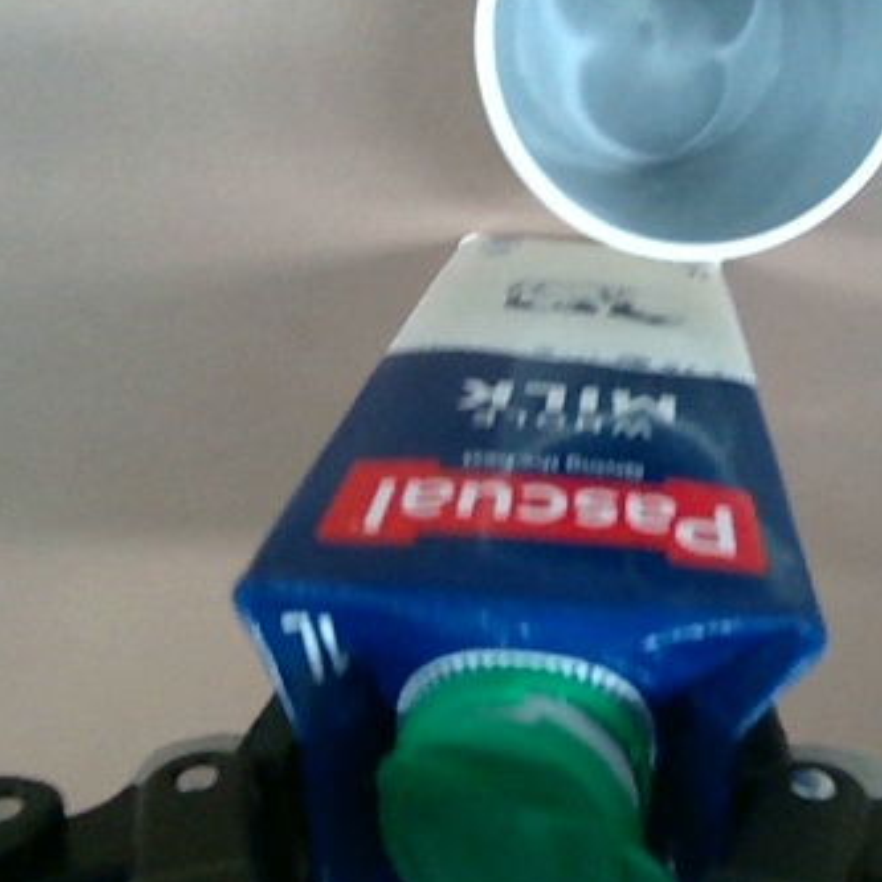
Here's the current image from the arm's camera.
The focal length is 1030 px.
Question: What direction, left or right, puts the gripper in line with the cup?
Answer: right

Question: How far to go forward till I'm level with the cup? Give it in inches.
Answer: ~4.9 in

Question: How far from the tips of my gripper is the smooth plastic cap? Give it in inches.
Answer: ~2.2 in

